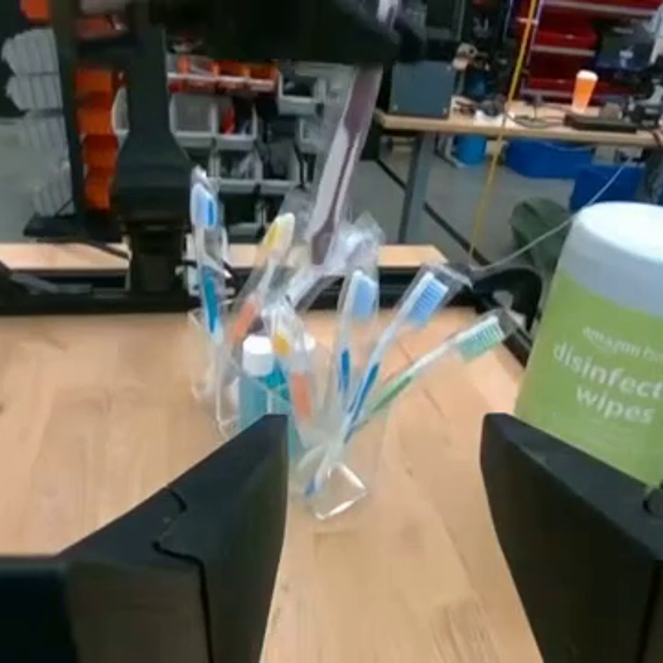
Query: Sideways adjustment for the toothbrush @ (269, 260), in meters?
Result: left 0.053 meters
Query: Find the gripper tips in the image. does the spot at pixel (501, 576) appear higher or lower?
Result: lower
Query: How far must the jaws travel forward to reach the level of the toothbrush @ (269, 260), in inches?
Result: about 12.9 inches
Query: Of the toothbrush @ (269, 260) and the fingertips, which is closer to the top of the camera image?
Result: the toothbrush @ (269, 260)
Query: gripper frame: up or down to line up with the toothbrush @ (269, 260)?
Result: down
